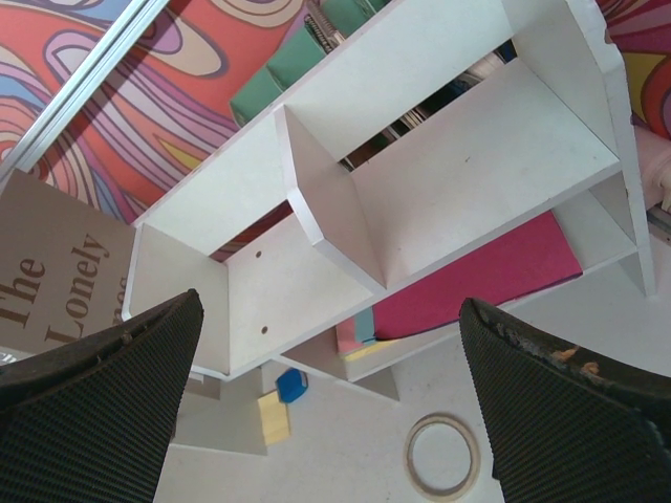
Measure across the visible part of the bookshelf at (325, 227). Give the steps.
Physical size ≈ 38.5 cm
Edges: (125, 310), (628, 103)
Size in pixels = sqrt((628 - 125)^2 + (310 - 103)^2) = 544 px
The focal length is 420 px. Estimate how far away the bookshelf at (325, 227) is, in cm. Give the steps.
Distance = focal length * physical size / size in pixels = 420 * 38.5 / 544 = 29.7 cm
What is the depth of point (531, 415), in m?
0.097
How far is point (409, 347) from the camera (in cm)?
44.2
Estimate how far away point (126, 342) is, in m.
0.098
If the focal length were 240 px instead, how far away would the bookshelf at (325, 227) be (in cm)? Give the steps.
Distance = focal length * physical size / size in pixels = 240 * 38.5 / 544 = 17.0 cm
